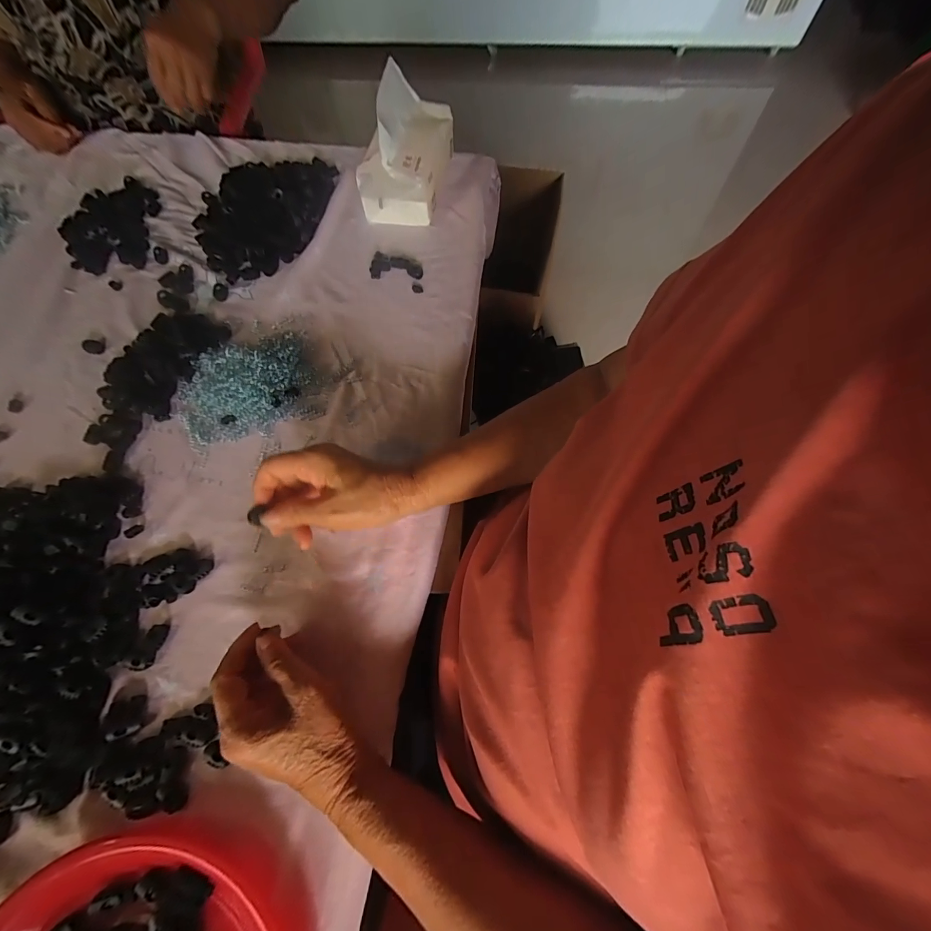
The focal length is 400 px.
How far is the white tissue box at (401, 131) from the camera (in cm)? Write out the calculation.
Edges: (407, 81), (370, 222)
True size ≈ 19.2 cm
Size in pixels = √((407 − 370)² + (222 − 81)²) = 146 px
Depth = focal length × true size ÷ size in pixels = 400 × 19.2 ÷ 146 = 52.6 cm
